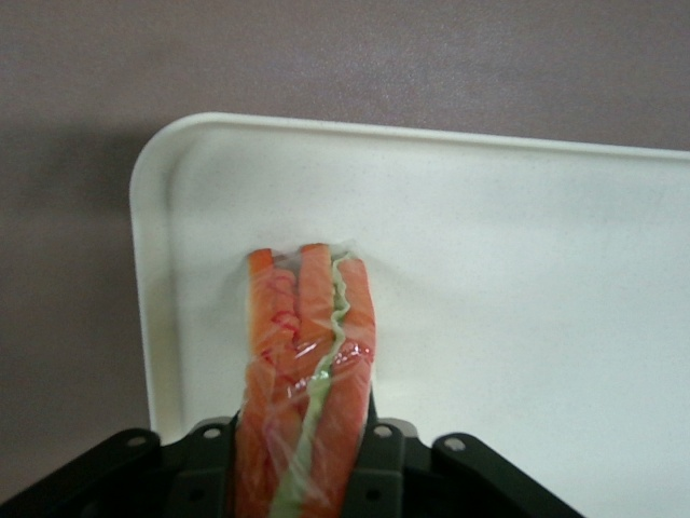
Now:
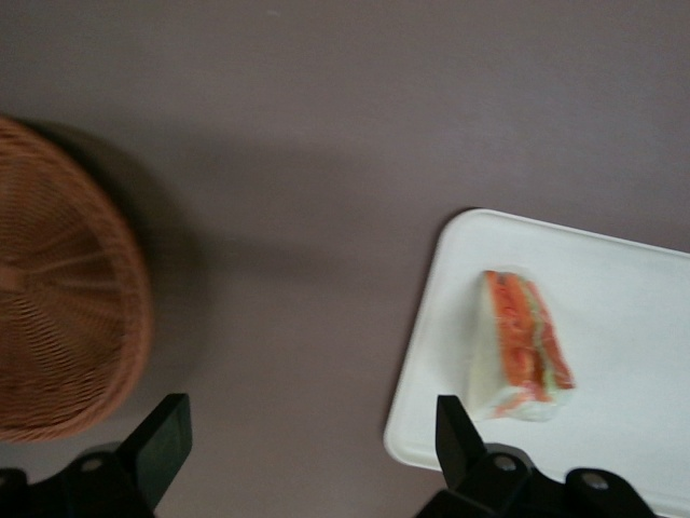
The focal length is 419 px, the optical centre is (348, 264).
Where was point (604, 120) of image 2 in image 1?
out of view
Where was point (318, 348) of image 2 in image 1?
out of view
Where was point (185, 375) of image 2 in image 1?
out of view
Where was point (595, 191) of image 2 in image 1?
[433, 49]
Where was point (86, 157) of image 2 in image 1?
out of view
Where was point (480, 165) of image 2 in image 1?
[176, 23]
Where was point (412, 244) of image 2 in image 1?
[92, 222]
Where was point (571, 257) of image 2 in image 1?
[419, 194]
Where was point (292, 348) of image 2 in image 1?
out of view
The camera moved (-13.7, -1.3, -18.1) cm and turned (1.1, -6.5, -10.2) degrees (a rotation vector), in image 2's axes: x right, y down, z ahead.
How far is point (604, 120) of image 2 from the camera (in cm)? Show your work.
In image 1: out of view, so can't triangulate
Estimated depth ≈ 32.7 cm
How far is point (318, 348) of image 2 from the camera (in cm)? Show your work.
In image 1: out of view, so can't triangulate
Estimated depth ≈ 39.8 cm
